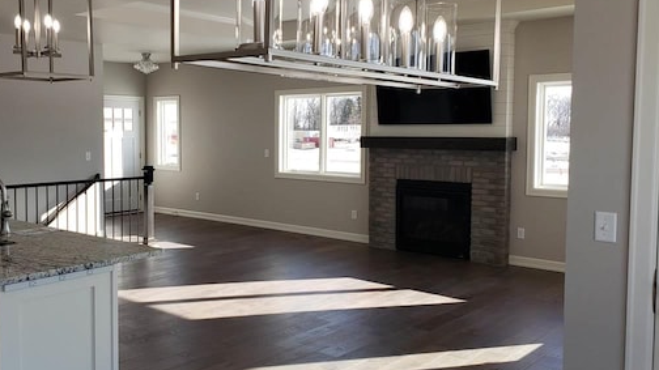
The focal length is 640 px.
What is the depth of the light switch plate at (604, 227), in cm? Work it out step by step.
Edges: (606, 211), (606, 242)
Actual span ≈ 12.5 cm
Apparent span = 242 - 211 = 31 px
Distance = focal length · actual span / apparent span = 640 · 12.5 / 31 = 258.1 cm
